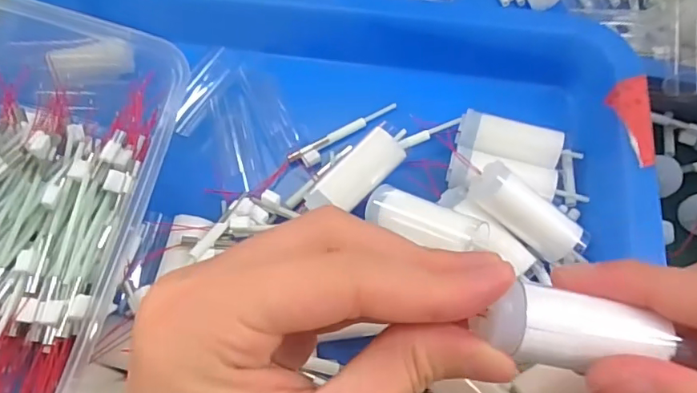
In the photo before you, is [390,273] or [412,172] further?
[412,172]

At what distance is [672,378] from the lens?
0.12 meters

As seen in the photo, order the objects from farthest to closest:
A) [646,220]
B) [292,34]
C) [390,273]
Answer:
[292,34] > [646,220] > [390,273]

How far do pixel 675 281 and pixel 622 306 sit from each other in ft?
0.05

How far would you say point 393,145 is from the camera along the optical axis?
23.3 centimetres

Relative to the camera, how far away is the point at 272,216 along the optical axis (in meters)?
0.25

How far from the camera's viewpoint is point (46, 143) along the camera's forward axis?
0.21 meters

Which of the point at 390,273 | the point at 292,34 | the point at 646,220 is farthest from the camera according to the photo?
the point at 292,34

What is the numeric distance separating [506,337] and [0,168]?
0.20m

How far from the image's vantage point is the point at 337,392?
123 mm

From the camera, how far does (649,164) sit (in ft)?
0.74

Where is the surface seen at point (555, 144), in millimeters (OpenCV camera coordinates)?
(98, -24, 244)

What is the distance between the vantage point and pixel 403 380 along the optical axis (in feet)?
0.42

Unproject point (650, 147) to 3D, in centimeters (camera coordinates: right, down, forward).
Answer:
(13.4, -2.2, 22.9)

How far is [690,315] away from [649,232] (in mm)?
94

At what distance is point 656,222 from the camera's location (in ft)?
0.70

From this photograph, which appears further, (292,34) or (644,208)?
(292,34)

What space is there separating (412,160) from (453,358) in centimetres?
13.4

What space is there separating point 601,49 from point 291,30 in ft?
0.53

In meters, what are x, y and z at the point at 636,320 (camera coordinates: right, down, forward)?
(0.074, 0.032, 0.133)

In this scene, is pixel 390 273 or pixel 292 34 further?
pixel 292 34

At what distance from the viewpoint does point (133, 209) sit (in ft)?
0.75

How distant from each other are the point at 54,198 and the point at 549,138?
0.716ft
